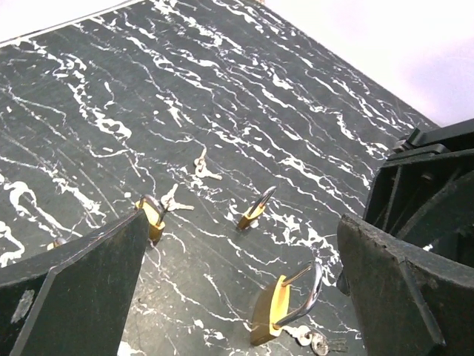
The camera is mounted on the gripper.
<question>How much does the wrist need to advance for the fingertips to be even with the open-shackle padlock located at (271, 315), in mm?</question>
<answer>8 mm.</answer>
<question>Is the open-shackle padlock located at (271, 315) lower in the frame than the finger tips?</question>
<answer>Yes.</answer>
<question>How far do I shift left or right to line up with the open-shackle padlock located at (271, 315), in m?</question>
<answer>Right 0.026 m.</answer>
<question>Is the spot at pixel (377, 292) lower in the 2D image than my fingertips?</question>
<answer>Yes.</answer>
